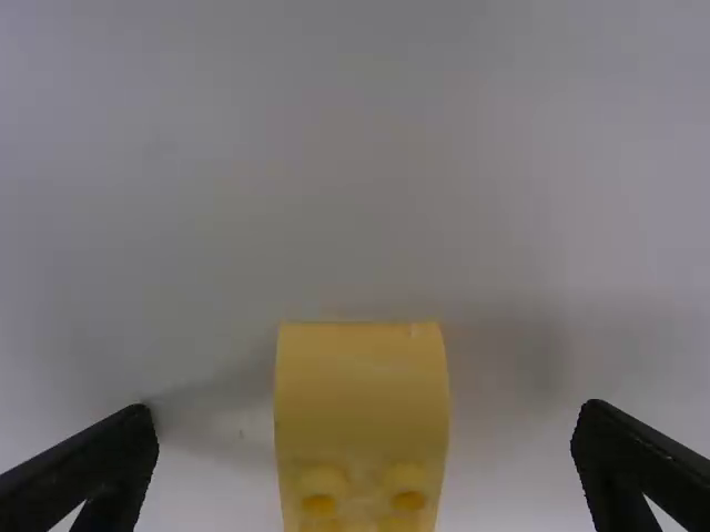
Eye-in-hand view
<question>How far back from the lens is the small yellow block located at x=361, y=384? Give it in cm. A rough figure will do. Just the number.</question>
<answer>8</answer>
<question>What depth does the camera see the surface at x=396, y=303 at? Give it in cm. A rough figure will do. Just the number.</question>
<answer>9</answer>
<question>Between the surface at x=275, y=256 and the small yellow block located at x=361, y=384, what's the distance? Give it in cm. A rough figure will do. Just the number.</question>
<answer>3</answer>
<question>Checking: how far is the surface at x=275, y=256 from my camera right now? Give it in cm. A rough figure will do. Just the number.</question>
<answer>8</answer>
